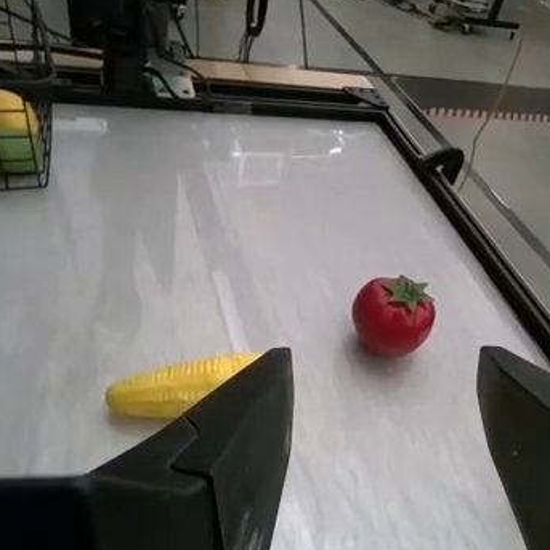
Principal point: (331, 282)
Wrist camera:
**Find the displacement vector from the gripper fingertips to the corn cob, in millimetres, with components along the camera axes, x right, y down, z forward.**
-119, 52, 245

